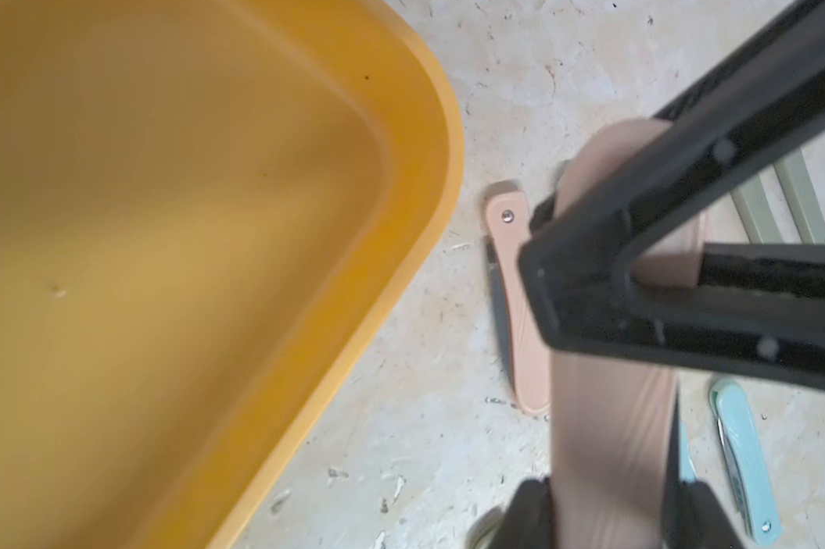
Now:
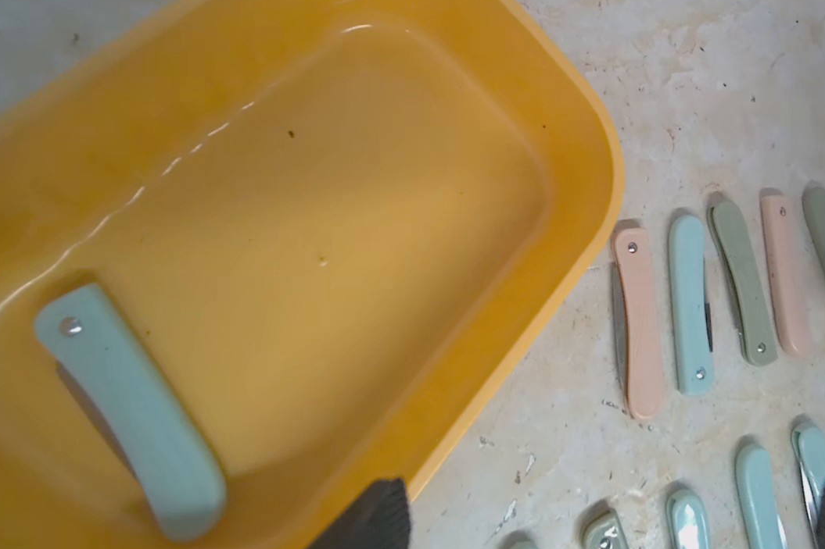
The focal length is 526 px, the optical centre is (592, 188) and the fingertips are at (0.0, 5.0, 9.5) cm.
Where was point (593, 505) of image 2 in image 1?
[484, 516]
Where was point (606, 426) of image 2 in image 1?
[493, 426]
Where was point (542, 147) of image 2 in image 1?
[371, 105]
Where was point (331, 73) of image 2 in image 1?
[34, 27]
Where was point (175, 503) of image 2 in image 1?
out of view
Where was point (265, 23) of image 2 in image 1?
out of view
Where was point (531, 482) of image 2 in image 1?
[402, 507]
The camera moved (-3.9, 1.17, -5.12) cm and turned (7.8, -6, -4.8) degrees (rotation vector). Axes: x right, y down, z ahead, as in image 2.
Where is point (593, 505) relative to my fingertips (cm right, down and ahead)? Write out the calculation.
Same point in image 1: (484, 516)
Lens distortion: small
With the camera's turn undone = (484, 516) rotated by (-7.8, 6, 4.8) degrees = (500, 608)
Shift in y = 608 - 505 = 103 px
Pixels from centre = 608 - 188 = 420 px
Depth = (focal length · move down - pixels from centre · move ahead) / shift = (526 · 1.17 - 420 · (-5.12)) / 103 = (615.42 - (-2150.4)) / 103 = 2765.82 / 103 = 26.9 cm
Right of the camera ≈ 0.0 cm
Down from the camera ≈ 15.2 cm
Offset = (right, down, depth) - fingertips = (0.0, 15.2, 26.9) - (0.0, 5.0, 9.5) = (0.0, 10.2, 17.4) cm
Between the fingers? no
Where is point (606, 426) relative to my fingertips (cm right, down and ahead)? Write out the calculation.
Same point in image 1: (493, 426)
Lens distortion: small
With the camera's turn undone = (493, 426) rotated by (-7.8, 6, 4.8) degrees = (520, 506)
Shift in x = 520 - 606 = -86 px
Pixels from centre = 520 - 592 = -72 px
Depth = (focal length · move right - pixels from centre · move ahead) / shift = (526 · (-3.9) - (-72) · (-5.12)) / (-86) = (-2051.4 - 368.64) / (-86) = -2420.04 / (-86) = 28.1 cm
Right of the camera ≈ 0.7 cm
Down from the camera ≈ 11.9 cm
Offset = (right, down, depth) - fingertips = (0.7, 11.9, 28.1) - (0.0, 5.0, 9.5) = (0.7, 6.9, 18.6) cm
Between the fingers? no
